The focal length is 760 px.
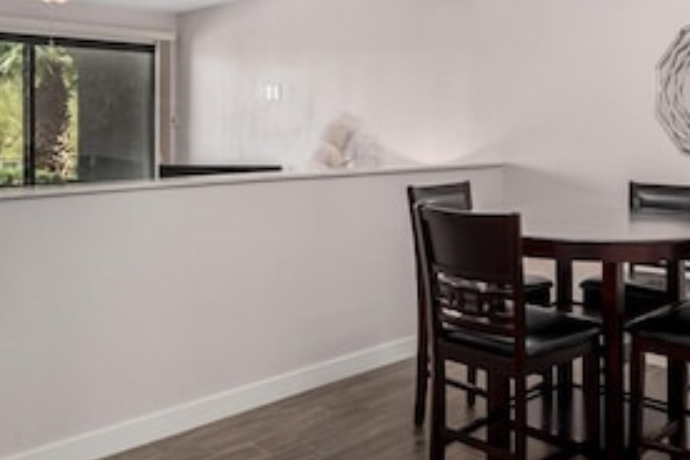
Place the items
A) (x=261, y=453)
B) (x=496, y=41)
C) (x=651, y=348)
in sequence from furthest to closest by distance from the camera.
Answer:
(x=496, y=41)
(x=261, y=453)
(x=651, y=348)

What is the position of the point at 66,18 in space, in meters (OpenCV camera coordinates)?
(-2.41, -1.85, 6.46)

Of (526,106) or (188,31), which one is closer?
(526,106)

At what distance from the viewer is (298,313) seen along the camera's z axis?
3804 millimetres

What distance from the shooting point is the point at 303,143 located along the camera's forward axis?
20.0ft

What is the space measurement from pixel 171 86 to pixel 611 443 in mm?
5752

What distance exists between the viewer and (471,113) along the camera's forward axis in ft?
15.6

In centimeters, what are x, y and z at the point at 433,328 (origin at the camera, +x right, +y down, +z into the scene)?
(31, 32, 264)

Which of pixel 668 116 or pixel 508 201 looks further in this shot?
pixel 508 201

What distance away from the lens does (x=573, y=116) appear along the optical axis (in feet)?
13.8

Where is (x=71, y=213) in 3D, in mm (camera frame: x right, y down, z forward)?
(-1038, -77, 2952)

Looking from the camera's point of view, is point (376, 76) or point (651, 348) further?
point (376, 76)

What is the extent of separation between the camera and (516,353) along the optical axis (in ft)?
7.81

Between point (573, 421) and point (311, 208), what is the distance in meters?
1.55

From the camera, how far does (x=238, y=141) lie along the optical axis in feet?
21.9

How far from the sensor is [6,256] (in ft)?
9.22

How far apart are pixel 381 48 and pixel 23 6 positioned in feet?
10.2

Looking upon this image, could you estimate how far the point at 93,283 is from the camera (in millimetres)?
3050

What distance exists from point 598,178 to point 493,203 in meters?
0.68

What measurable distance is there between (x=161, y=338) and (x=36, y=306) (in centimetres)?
56

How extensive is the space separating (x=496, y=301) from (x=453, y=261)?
0.18m

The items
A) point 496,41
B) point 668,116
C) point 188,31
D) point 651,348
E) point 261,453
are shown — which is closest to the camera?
point 651,348

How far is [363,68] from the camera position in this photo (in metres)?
5.47
